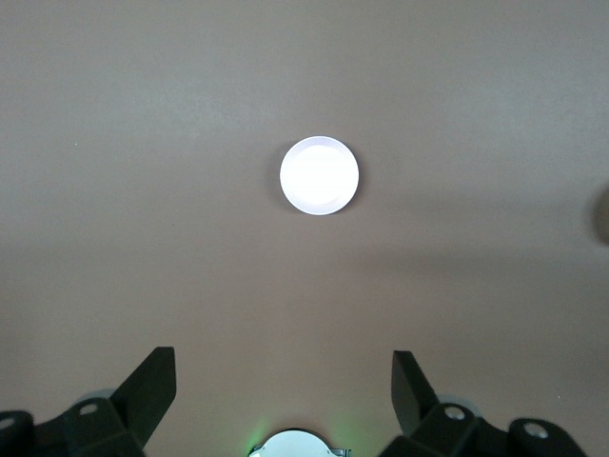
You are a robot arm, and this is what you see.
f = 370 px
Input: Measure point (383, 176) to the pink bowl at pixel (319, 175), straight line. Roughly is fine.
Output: 0.10 m.
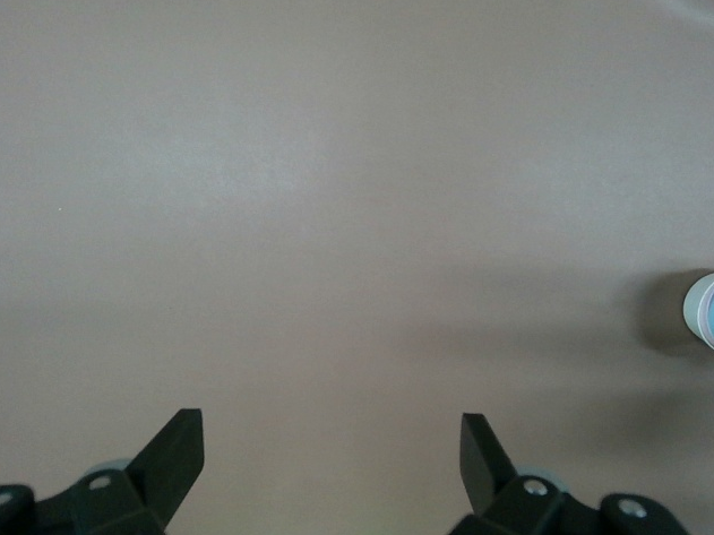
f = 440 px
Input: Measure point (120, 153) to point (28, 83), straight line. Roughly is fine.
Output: 0.15 m.
